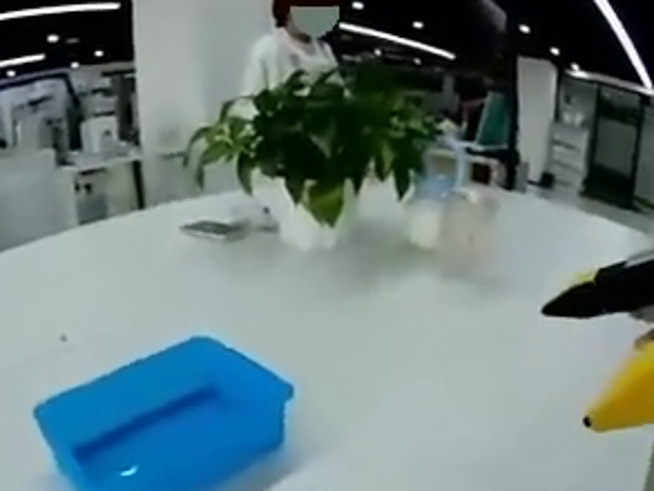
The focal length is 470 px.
<question>please estimate depth for the container at (164, 427)
Measure in m. Format: JSON</question>
<answer>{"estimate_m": 0.35}</answer>
